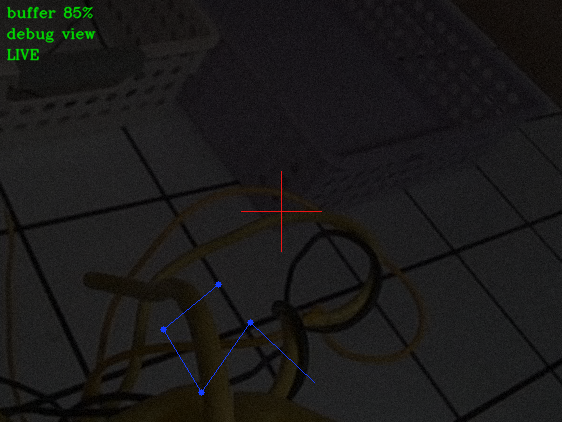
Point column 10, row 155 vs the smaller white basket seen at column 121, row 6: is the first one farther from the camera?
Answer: no
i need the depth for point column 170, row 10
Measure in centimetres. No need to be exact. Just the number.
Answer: 49
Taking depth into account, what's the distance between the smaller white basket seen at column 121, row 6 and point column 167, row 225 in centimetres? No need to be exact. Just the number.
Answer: 18
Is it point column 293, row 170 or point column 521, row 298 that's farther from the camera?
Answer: point column 521, row 298
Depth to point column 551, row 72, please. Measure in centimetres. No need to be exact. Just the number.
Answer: 86
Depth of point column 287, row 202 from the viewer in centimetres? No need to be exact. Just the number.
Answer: 48
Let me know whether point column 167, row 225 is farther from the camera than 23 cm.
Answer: yes
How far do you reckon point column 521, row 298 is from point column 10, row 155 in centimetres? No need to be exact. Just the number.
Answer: 37
